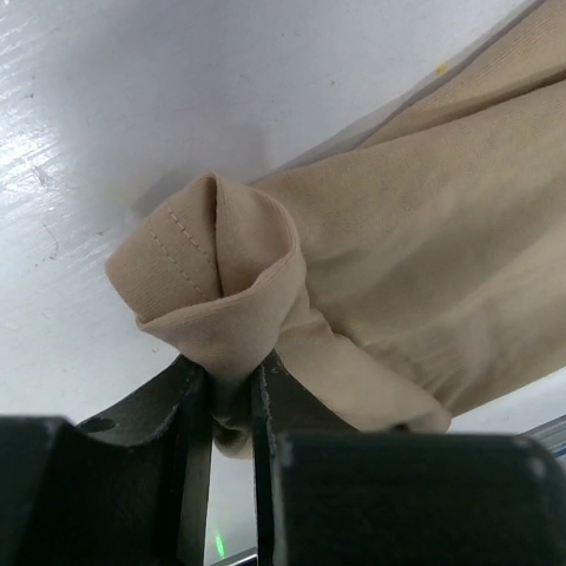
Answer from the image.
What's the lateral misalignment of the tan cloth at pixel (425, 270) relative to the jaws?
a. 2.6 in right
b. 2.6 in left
a. 2.6 in right
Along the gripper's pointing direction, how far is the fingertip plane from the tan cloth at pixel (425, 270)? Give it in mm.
29 mm
